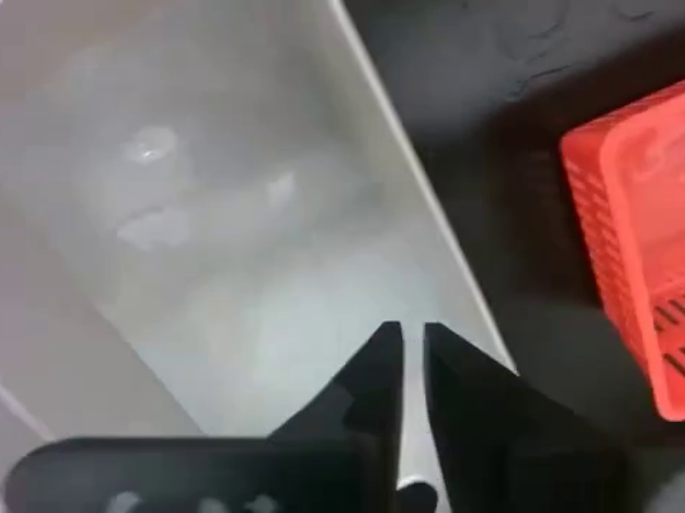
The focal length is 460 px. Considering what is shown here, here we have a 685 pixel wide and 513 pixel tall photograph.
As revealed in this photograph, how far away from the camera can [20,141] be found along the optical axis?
0.573ft

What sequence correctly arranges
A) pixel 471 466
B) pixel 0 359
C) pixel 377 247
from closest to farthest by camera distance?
pixel 471 466
pixel 0 359
pixel 377 247

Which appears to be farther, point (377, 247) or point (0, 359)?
point (377, 247)

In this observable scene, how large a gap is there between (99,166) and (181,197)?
31mm

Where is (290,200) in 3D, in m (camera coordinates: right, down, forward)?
(-0.021, -0.023, 0.188)

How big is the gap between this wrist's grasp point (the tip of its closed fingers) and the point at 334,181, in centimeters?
9.5

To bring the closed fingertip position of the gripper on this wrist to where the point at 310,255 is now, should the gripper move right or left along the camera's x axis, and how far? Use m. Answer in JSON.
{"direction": "left", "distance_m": 0.030}

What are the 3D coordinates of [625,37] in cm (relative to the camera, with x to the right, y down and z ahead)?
(11.0, -8.5, 17.2)

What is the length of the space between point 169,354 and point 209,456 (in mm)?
189

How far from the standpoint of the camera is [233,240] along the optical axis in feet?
0.633

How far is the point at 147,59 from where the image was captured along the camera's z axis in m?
0.167

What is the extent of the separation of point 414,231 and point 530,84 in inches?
2.89

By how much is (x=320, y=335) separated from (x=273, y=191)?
6.9 centimetres

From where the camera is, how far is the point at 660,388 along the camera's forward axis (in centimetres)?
15.8

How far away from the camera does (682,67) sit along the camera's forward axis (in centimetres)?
17.7

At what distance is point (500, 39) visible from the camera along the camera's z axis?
17.0 cm

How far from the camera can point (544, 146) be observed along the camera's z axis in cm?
18.5

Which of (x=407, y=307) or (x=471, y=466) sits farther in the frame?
(x=407, y=307)

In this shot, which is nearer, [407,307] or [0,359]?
[0,359]

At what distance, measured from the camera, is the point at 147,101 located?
172 millimetres

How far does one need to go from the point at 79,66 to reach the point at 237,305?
0.106 m

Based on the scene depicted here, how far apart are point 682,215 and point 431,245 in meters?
0.117

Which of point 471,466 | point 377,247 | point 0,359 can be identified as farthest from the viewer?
point 377,247

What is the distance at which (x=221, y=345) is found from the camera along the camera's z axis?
21.0 centimetres

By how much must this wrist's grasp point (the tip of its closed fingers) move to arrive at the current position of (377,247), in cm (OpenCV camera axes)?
(-0.2, -2.4, 8.9)

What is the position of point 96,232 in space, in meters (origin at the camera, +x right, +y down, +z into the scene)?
(-0.097, -0.009, 0.188)

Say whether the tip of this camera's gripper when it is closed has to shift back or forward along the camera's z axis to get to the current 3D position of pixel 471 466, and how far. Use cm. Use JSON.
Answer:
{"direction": "back", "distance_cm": 4.1}
